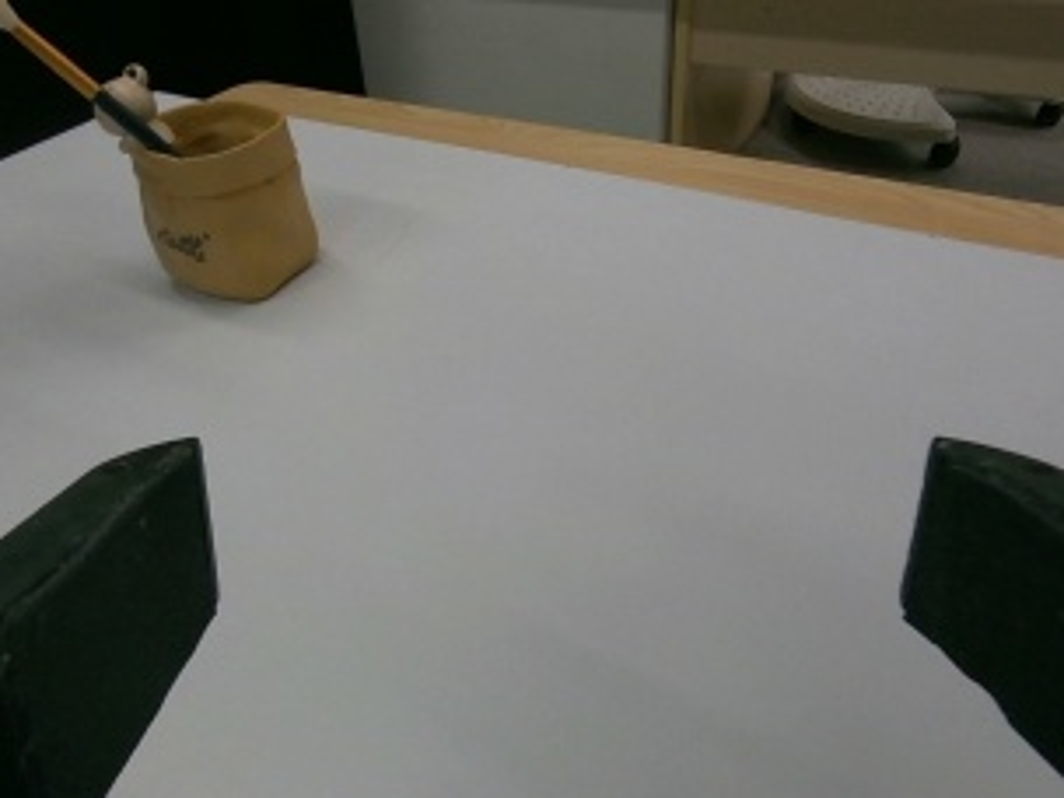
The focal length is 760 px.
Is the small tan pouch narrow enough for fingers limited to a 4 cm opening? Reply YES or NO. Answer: NO
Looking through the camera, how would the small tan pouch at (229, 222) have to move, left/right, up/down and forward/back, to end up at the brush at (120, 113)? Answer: Left by 4.4 cm, then up by 4.5 cm, then back by 1.4 cm
